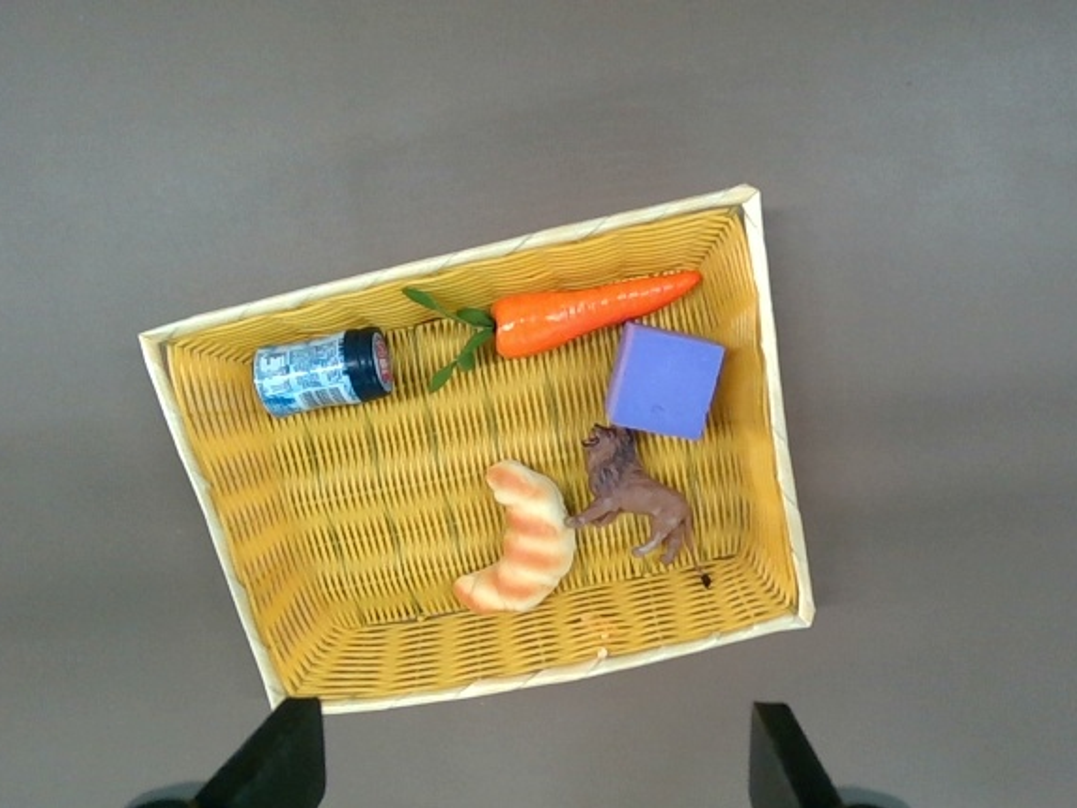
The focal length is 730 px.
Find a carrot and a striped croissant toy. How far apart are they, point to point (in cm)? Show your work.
Carrot: at (540, 320), depth: about 47.4 cm
Striped croissant toy: at (540, 545), depth: about 51.2 cm
Difference across the image: about 15.2 cm
Depth difference = 51.2 - 47.4 = 3.8 cm
Distance = sqrt(difference across the image^2 + depth difference^2) = sqrt(15.2^2 + 3.8^2) = 15.7 cm
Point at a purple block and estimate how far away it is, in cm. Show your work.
Position in the image: (666, 371)
Edges: (613, 371), (713, 393)
Apparent size = sqrt((713 - 613)^2 + (393 - 371)^2) = 102 px
Physical size: about 6.5 cm
Depth = focal length * physical size / apparent size = 730 * 6.5 / 102 = 46.5 cm
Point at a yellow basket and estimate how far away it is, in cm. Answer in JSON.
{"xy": [348, 515], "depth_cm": 54.1}
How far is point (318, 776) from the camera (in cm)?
14.8
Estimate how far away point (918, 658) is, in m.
0.571
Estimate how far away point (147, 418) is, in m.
0.526
